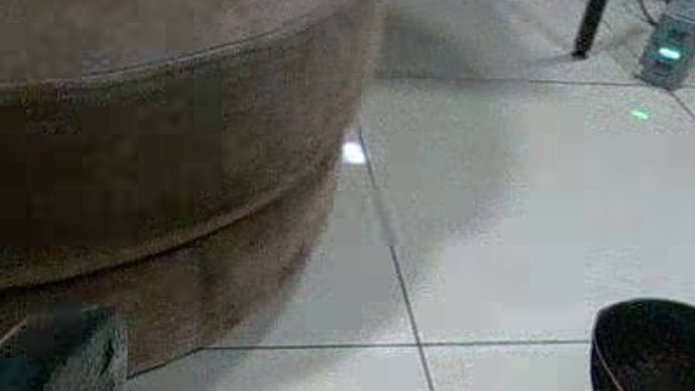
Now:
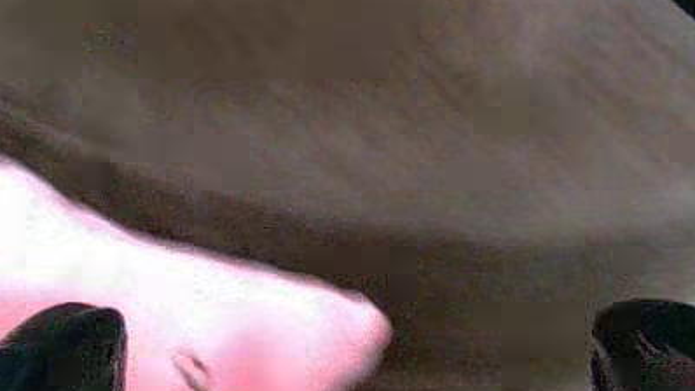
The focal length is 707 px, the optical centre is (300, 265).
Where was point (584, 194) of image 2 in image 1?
[147, 33]
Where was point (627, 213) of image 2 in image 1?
[192, 45]
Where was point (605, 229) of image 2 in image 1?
[178, 61]
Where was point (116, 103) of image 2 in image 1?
out of view
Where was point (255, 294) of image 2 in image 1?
out of view
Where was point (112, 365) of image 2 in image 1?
on the gripper
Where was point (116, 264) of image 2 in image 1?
out of view
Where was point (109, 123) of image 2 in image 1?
out of view
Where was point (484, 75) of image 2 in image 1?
out of view
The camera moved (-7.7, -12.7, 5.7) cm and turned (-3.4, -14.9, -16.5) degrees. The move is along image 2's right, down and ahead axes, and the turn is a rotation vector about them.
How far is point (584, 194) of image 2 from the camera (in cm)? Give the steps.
Same point in image 1: (147, 33)
Lens distortion: small
Without the rotation = (147, 33) rotated by (3.4, 14.9, 16.5) degrees = (408, -20)
Parallax in y = -20 - 194 = -214 px
Pixels from centre = -20 - 265 = -285 px
Depth = (focal length * move down - pixels from centre * move ahead) / parallax = (707 * (-12.7) - (-285) * 5.7) / (-214) = (-8978.9 - (-1624.5)) / (-214) = -7354.4 / (-214) = 34.4 cm
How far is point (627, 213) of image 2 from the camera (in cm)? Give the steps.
Same point in image 1: (192, 45)
Lens distortion: small
Without the rotation = (192, 45) rotated by (3.4, 14.9, 16.5) degrees = (449, 1)
Parallax in y = 1 - 213 = -212 px
Pixels from centre = 1 - 265 = -264 px
Depth = (focal length * move down - pixels from centre * move ahead) / parallax = (707 * (-12.7) - (-264) * 5.7) / (-212) = (-8978.9 - (-1504.8)) / (-212) = -7474.1 / (-212) = 35.3 cm
